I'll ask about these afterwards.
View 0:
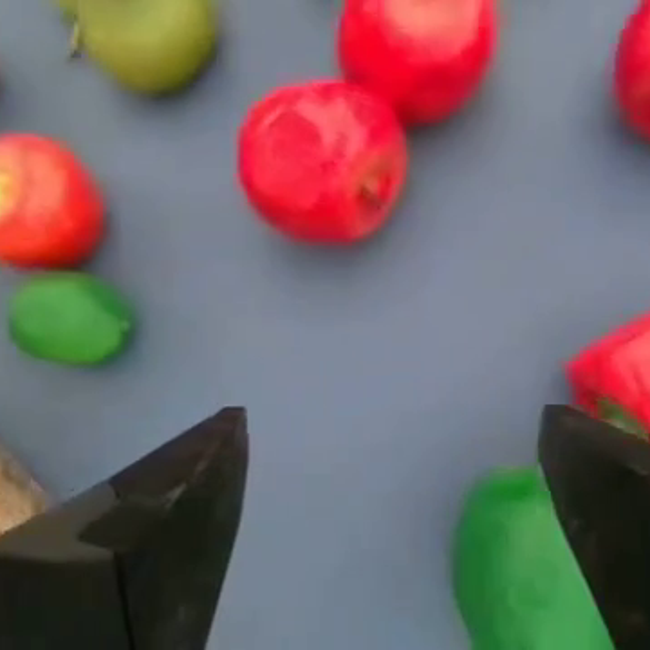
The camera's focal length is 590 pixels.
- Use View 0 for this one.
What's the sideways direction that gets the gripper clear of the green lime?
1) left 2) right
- 2
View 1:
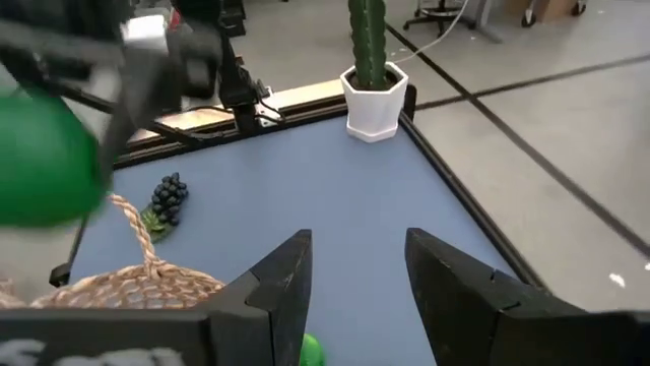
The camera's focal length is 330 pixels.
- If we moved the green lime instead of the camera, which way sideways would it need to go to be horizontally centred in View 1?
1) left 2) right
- 2
